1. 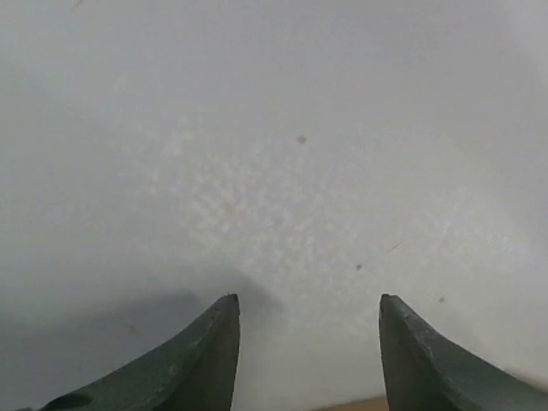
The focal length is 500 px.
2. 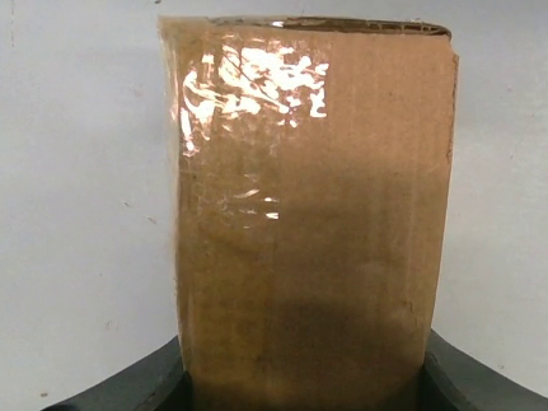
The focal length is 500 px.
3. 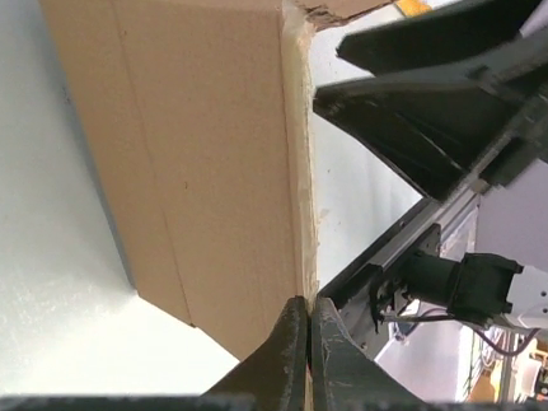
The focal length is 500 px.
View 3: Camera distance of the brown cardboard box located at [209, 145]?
Approx. 19.0 centimeters.
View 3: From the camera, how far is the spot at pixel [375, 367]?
Approx. 9.0 centimeters.
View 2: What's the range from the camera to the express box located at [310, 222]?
Approx. 9.1 centimeters.
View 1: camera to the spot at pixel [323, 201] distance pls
Approx. 18.0 centimeters.
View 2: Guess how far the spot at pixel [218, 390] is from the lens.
Approx. 9.5 centimeters.
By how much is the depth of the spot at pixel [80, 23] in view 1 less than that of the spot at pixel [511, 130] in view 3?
7.1 centimeters.
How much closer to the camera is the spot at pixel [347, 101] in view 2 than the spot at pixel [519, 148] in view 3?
12.6 centimeters.
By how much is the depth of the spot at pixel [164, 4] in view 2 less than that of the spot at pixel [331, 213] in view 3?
27.9 centimeters.
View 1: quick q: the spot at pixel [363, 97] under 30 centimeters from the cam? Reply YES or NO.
YES.
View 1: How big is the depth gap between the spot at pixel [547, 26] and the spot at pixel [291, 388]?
Approx. 8.7 centimeters.
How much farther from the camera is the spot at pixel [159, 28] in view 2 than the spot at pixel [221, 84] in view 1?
5.1 centimeters.
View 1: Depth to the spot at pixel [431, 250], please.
Approx. 21.3 centimeters.
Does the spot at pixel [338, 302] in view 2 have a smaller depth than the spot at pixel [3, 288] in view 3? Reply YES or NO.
YES.
